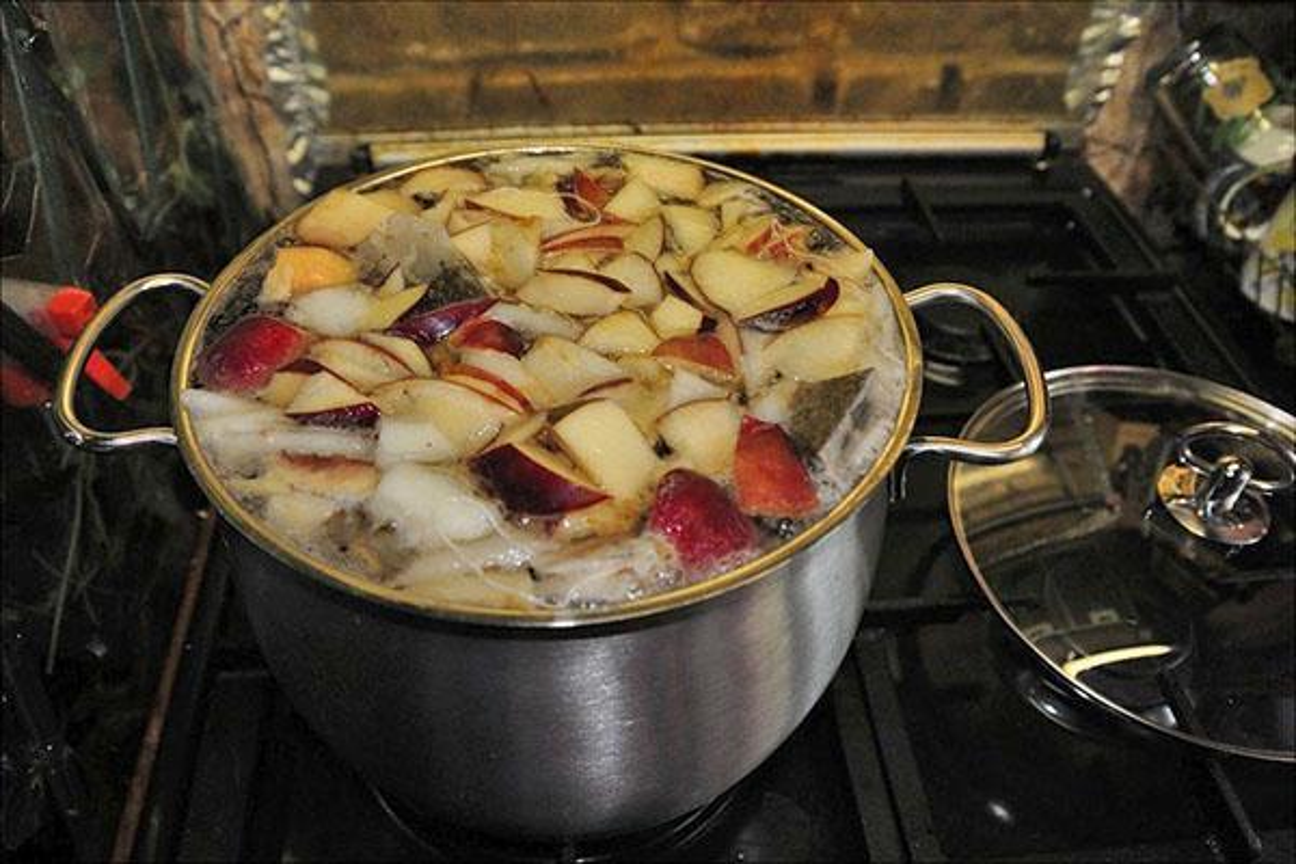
Of the golden pot rim at <528, 614> and the gas stove at <914, 646>, the lower depth value goes to the golden pot rim.
The point at <646, 556> appears at a camera distance of 64.0 cm.
The z-distance from the camera to the glass pot lid at <1145, 549> is 91.3 cm.
The actual distance between the large stainless steel pot at <564, 675> and the glass pot lid at <1145, 549> is close to 39.7 cm.
The chopped apple piece at <448, 411> appears at a camera distance of 69.3 cm.
The apple slice with red skin at <534, 480> has a depth from the camera of 66.0 cm.
Taking depth into account, the gas stove at <914, 646> and the chopped apple piece at <448, 411> are 30.6 cm apart.
From the viewpoint of this photo, the point at <891, 690> is 84.2 cm away.
